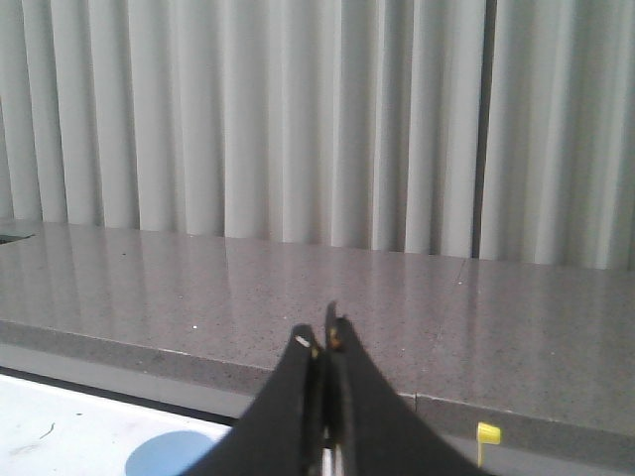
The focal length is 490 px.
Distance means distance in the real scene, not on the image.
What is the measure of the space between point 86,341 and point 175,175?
0.777 metres

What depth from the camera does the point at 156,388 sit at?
70.0 cm

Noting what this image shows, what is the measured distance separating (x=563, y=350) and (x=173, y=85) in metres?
1.147

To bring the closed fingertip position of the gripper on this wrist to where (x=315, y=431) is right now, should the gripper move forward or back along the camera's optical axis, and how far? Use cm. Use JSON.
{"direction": "back", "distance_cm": 3.1}

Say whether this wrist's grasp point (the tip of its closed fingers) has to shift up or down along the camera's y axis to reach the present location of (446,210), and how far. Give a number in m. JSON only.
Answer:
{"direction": "up", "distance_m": 0.069}

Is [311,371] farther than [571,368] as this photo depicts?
No

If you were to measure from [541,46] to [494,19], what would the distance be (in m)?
0.111

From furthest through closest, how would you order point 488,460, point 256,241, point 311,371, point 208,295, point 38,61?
point 38,61, point 256,241, point 208,295, point 488,460, point 311,371

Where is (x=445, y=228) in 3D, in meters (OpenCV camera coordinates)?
(0.310, 0.005, 1.152)

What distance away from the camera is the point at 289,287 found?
0.924 metres

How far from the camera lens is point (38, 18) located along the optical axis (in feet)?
4.743

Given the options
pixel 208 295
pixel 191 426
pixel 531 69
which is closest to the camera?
pixel 191 426

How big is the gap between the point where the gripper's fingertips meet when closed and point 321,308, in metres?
0.704

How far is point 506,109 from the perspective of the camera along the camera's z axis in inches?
41.11

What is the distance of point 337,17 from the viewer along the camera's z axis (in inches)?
43.86

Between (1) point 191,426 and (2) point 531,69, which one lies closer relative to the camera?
(1) point 191,426

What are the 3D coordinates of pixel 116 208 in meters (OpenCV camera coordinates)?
(-0.599, -0.054, 1.488)

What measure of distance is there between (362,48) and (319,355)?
3.763ft

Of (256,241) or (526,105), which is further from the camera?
(256,241)

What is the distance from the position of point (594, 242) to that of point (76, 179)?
1417mm

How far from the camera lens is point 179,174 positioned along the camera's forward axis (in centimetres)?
141.1

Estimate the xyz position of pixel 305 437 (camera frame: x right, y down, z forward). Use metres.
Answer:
(-0.001, 0.031, 0.071)

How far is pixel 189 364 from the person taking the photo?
66.0cm

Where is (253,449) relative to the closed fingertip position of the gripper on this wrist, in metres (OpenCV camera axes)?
(-0.011, -0.002, -0.049)

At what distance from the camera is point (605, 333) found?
27.92 inches

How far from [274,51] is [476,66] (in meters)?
0.487

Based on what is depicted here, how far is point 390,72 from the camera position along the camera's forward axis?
43.75 inches
